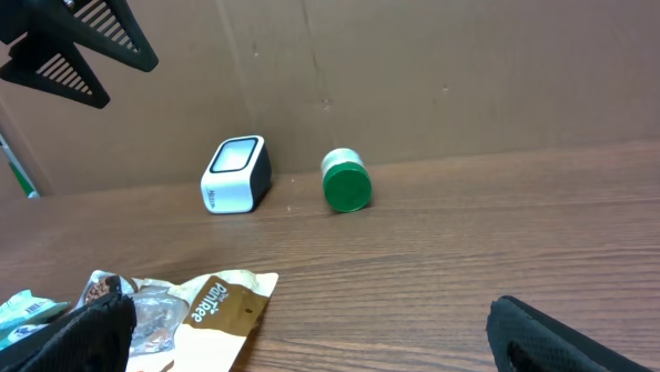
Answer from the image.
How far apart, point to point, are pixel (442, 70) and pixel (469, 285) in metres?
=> Close to 0.338 m.
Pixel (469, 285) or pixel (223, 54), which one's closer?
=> Closer: pixel (469, 285)
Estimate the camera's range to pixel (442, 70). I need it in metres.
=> Maybe 0.545 m.
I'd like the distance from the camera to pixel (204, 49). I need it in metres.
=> It's about 0.617 m away.
